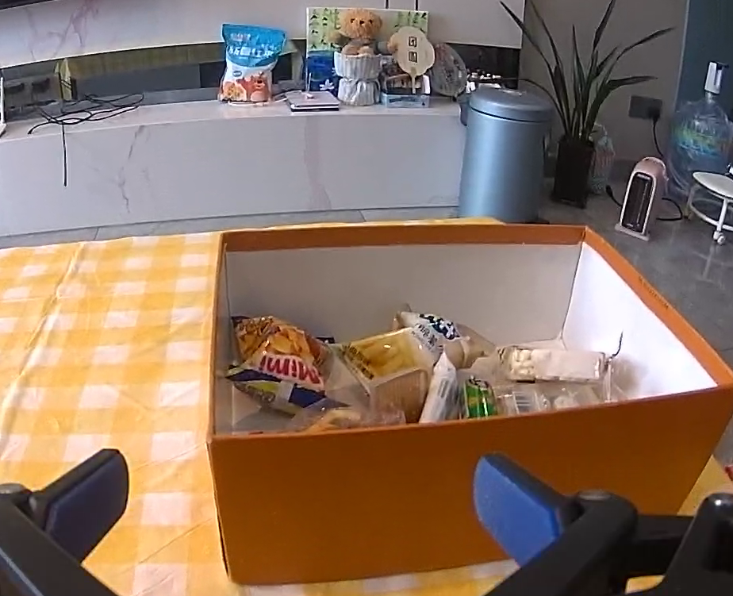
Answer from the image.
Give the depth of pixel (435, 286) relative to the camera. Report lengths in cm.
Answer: 45.6 cm.
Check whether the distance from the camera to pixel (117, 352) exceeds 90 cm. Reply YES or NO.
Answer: NO.
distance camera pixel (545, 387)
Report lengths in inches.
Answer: 15.1 in.
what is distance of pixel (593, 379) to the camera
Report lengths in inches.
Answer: 14.8 in.
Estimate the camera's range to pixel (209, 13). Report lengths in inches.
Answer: 62.6 in.
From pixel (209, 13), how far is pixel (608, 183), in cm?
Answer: 152.2 cm.
